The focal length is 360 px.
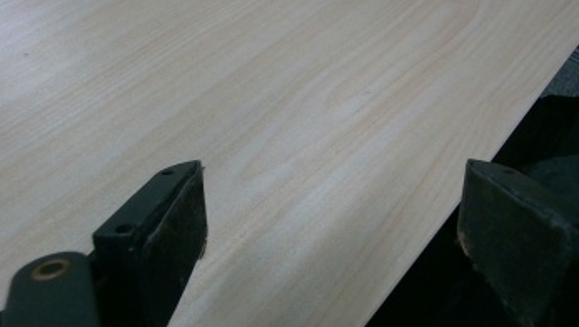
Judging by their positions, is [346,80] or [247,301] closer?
[247,301]

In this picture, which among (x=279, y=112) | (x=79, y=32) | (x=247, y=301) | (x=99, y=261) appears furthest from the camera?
(x=79, y=32)

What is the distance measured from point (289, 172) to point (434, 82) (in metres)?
0.082

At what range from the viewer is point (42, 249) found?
0.127 m

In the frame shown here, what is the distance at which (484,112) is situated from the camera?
0.156 metres

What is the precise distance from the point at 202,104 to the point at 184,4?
0.217 ft

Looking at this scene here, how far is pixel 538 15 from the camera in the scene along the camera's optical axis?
18.7 centimetres

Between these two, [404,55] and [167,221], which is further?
[404,55]

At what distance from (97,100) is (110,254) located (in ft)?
0.378

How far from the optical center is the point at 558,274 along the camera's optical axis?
0.063m

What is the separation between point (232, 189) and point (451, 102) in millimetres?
103

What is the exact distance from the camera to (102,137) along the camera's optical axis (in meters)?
0.149

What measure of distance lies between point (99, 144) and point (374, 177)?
0.110 meters

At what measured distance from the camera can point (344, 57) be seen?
17.1cm

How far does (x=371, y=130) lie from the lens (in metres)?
0.151

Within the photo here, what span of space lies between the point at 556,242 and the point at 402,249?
2.65 inches

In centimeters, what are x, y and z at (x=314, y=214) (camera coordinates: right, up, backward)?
(0.9, -1.9, -13.4)

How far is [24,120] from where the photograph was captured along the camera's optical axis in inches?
5.98

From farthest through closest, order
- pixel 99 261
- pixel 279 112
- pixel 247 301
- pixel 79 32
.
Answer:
1. pixel 79 32
2. pixel 279 112
3. pixel 247 301
4. pixel 99 261

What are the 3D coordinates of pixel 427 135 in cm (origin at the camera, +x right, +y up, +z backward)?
(5.9, 1.2, -15.1)

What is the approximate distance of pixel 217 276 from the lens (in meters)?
0.123

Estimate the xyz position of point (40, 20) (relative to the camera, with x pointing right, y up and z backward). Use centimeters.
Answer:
(-12.1, 7.0, -18.0)
